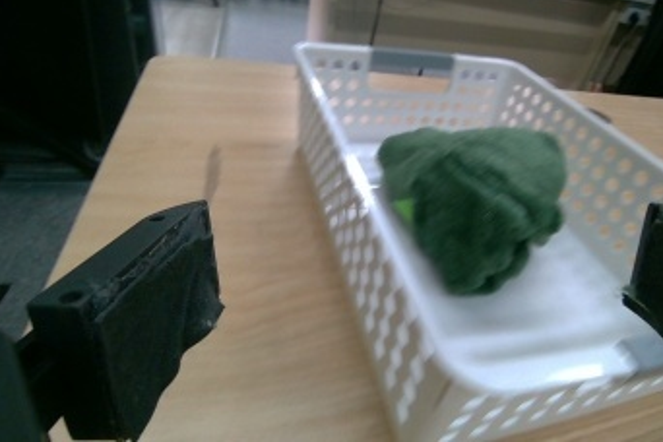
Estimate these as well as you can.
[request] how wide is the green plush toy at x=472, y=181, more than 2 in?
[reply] Yes.
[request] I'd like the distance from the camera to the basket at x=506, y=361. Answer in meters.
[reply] Looks like 0.225 m.
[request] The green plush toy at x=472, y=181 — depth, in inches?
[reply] Close to 9.4 in.
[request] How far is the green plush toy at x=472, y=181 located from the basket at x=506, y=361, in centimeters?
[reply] Around 10.0 cm, point to point.
